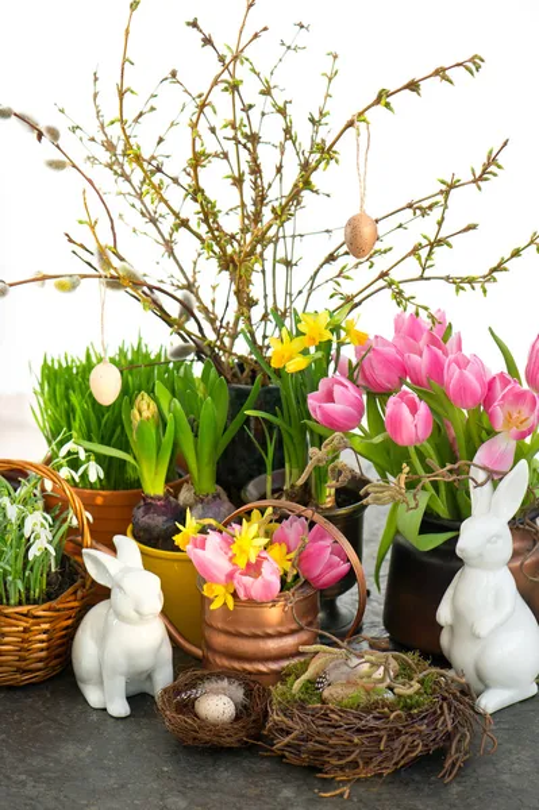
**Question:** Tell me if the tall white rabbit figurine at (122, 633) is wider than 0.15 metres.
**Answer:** No.

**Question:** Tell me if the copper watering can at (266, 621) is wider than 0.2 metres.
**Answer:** No.

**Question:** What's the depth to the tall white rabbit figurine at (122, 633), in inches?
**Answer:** 56.9 inches.

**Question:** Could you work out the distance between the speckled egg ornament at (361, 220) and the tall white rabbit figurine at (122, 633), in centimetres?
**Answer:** 40.2 centimetres.

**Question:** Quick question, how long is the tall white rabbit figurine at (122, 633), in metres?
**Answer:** 0.151 metres.

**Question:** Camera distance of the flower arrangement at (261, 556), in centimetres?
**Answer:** 142.7 centimetres.

